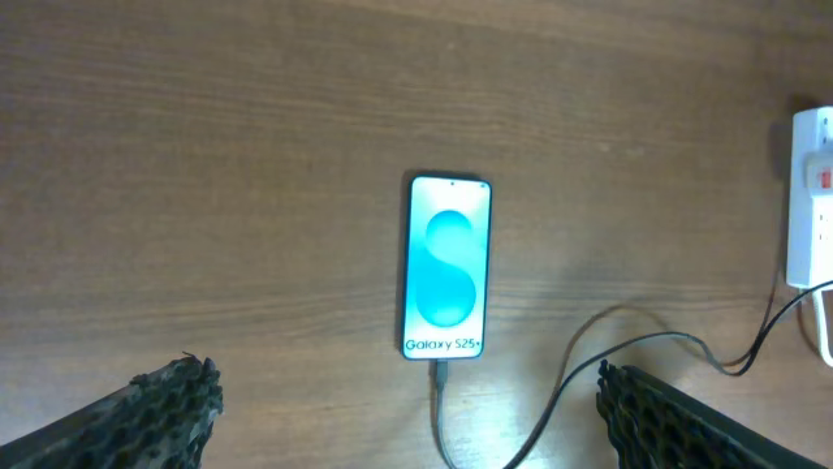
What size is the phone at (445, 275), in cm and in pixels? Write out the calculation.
Actual span ~ 15.9 cm
Opposite edges: (441, 359), (451, 177)
Span in pixels = sqrt((451 - 441)**2 + (359 - 177)**2) = 182 px
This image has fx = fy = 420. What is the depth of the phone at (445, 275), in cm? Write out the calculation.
Distance = focal length * actual span / span in pixels = 420 * 15.9 / 182 = 36.7 cm
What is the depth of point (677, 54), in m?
0.447
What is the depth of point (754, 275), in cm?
48.1
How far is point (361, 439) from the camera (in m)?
0.360
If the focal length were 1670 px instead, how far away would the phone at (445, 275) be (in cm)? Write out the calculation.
Distance = focal length * actual span / span in pixels = 1670 * 15.9 / 182 = 145.9 cm
